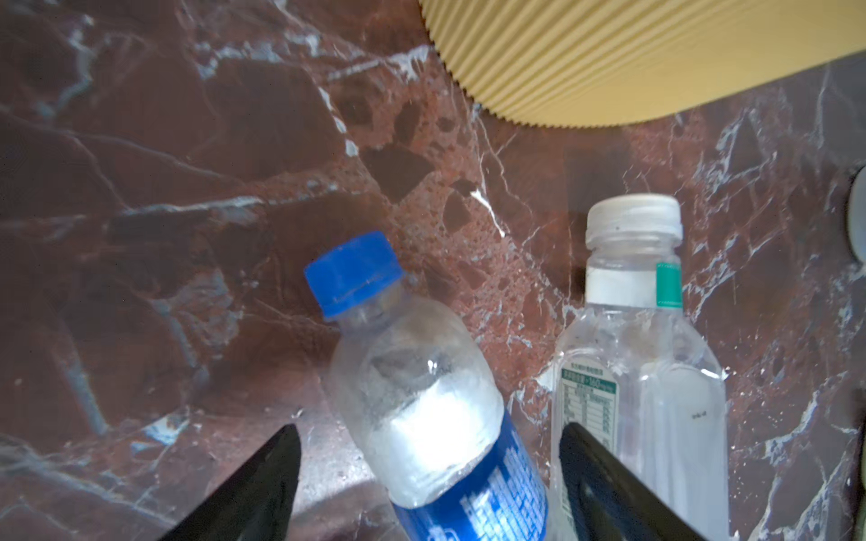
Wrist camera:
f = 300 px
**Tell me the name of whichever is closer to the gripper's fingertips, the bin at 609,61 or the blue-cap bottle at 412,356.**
the blue-cap bottle

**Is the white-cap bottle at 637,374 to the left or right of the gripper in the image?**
right

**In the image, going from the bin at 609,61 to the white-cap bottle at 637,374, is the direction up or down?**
down

